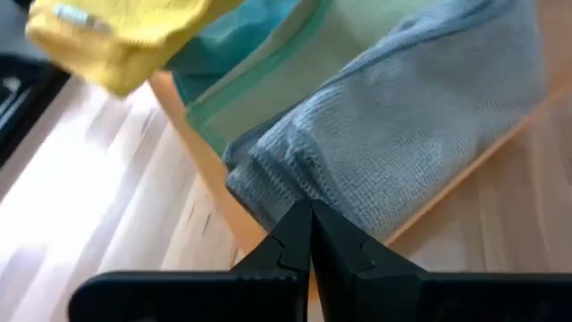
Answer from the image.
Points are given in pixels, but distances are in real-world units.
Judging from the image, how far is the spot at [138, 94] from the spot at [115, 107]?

Roughly 0.022 meters in a straight line.

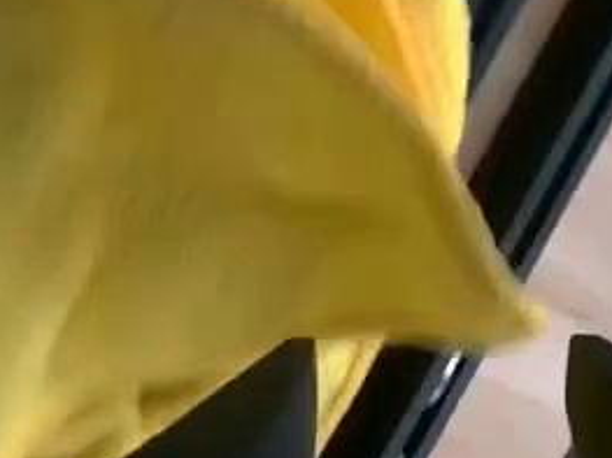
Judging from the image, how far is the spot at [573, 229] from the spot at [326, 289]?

Roughly 0.124 meters in a straight line.

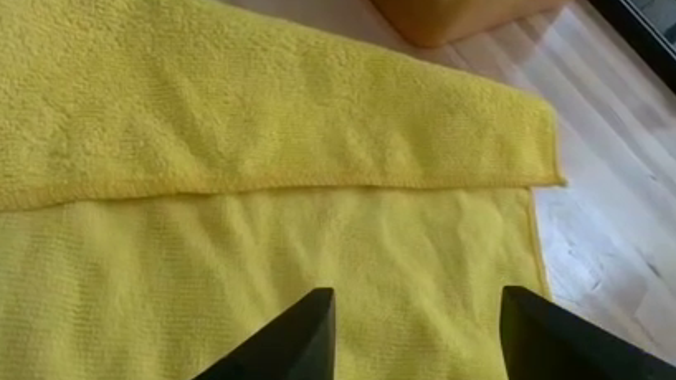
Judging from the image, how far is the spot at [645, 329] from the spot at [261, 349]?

Roughly 0.277 meters in a straight line.

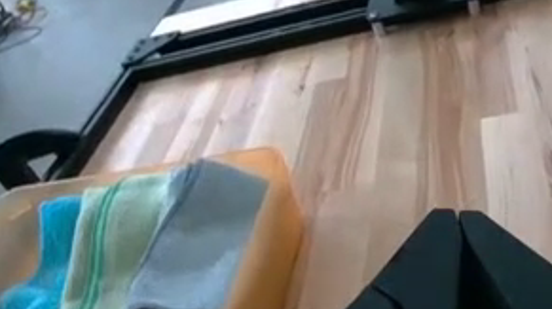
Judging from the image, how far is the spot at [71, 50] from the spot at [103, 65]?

Roughly 0.445 meters in a straight line.

